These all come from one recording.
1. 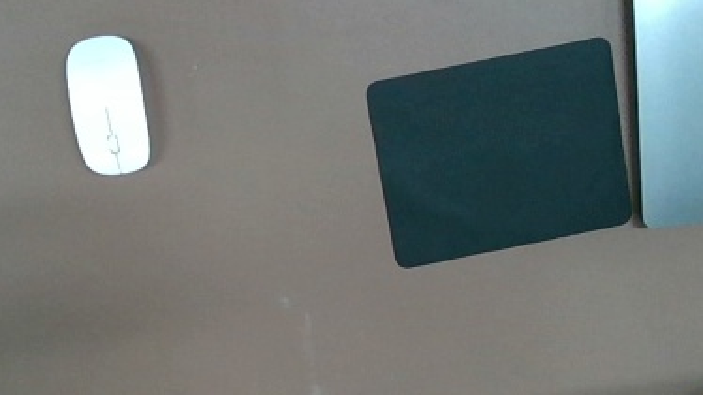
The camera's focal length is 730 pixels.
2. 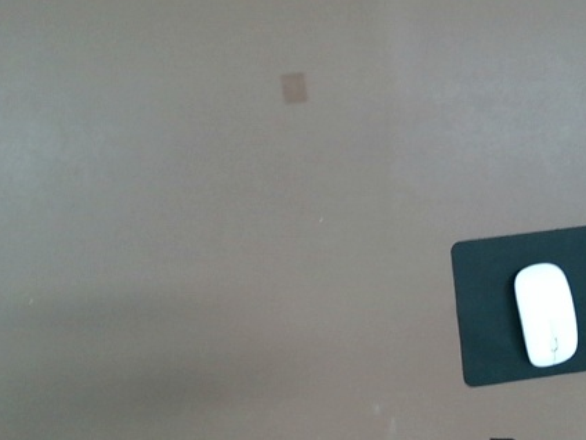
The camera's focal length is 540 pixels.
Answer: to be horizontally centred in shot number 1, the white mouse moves right.
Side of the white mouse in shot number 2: right.
